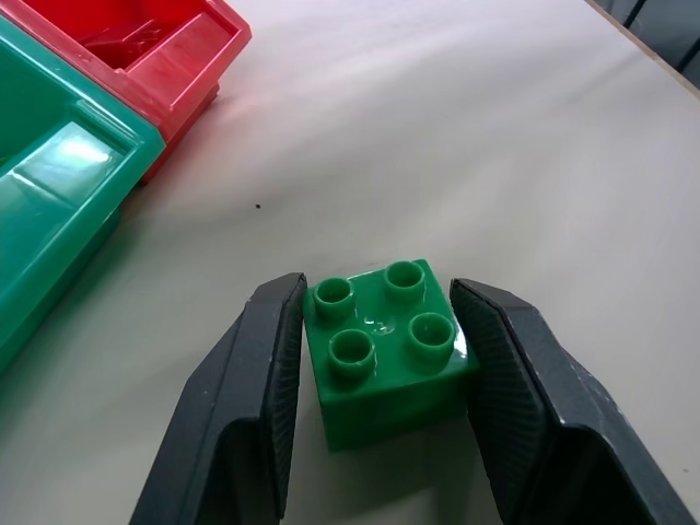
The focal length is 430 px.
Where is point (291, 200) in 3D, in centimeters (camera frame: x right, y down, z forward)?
(-2.1, -2.4, 16.3)

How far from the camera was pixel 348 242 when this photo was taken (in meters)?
0.142

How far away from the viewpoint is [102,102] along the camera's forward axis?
0.451 ft

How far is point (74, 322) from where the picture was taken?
0.132 metres

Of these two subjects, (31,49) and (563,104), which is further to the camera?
(563,104)

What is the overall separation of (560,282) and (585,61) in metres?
0.165

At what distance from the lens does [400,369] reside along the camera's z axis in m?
0.084

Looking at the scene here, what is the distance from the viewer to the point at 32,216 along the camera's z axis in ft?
0.361

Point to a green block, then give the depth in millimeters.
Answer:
(384, 351), 87 millimeters

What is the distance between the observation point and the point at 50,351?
0.408ft

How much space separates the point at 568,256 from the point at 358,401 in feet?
0.266

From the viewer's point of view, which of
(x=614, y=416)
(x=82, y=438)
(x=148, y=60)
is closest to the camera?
(x=614, y=416)

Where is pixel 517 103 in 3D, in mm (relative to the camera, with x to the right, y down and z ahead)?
(79, -74, 197)

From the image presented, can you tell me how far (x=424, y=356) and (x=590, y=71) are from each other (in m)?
0.202

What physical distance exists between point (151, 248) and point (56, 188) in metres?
0.040

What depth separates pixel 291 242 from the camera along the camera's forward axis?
145mm

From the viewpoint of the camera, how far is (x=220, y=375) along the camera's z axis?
2.62 inches

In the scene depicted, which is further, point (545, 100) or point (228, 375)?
point (545, 100)
